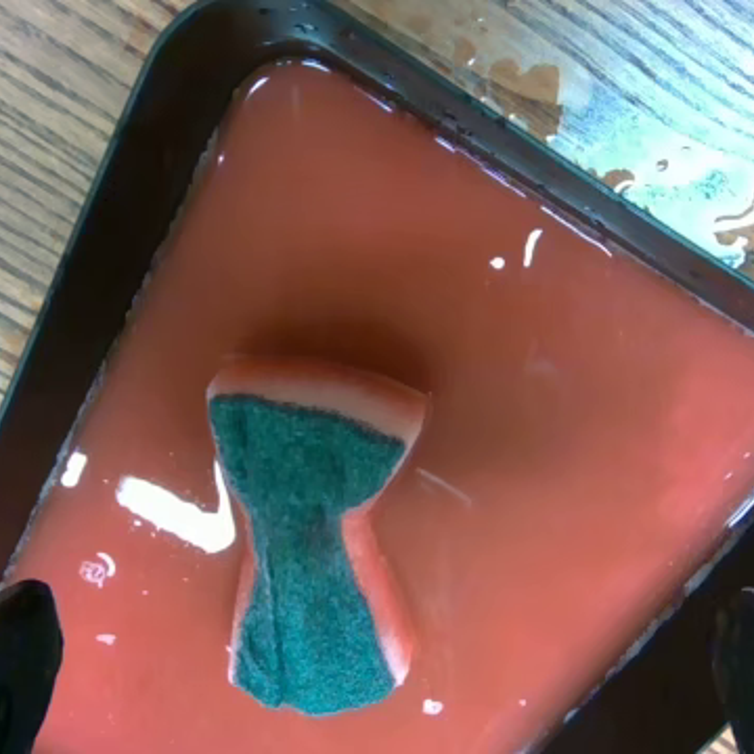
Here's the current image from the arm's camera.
Please check if the fingers are aligned to the sponge within 0.3 inches. Write 1 for yes and 0 for no.

0

what's the forward distance to the sponge from the fingertips along the gripper's pointing direction
A rough figure will do. Spell it out.

three inches

